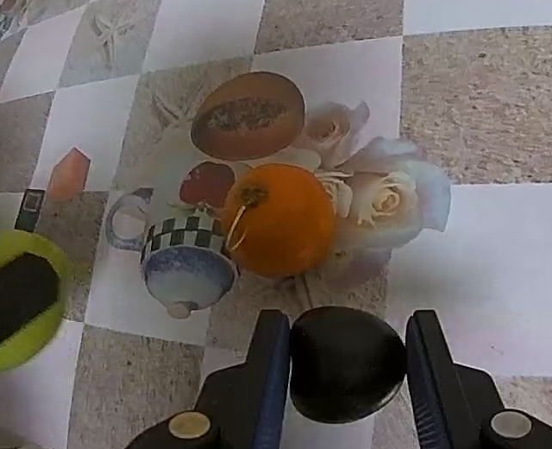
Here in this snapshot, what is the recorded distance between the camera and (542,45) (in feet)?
0.543

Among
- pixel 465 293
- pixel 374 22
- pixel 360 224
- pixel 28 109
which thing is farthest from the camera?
pixel 28 109

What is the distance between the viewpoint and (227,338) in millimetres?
190

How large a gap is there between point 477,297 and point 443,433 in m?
0.083

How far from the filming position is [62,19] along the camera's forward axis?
0.312 metres

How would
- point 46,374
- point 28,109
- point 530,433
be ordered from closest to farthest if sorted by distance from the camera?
point 530,433, point 46,374, point 28,109

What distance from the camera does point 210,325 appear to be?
195mm

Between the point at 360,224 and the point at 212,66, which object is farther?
the point at 212,66

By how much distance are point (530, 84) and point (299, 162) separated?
0.090m

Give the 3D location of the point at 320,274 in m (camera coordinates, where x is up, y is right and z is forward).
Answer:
(-0.017, 0.015, 0.181)

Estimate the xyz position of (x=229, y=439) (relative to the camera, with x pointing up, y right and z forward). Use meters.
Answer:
(-0.035, -0.008, 0.081)

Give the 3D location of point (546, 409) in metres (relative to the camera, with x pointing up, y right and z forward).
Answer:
(-0.056, 0.078, 0.135)

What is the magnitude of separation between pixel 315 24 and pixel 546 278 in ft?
0.459

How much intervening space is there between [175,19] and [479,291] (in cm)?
19.9

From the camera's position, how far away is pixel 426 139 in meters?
0.177

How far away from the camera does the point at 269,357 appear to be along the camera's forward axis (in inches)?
4.05

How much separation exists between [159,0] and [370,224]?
0.181 meters

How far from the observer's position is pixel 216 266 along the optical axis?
0.201 meters

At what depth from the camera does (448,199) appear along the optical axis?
16.7 centimetres

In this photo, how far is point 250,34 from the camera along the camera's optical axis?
9.02 inches

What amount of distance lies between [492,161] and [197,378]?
0.429ft

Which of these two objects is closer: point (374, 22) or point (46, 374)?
point (374, 22)

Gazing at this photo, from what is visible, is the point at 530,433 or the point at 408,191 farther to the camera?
the point at 408,191
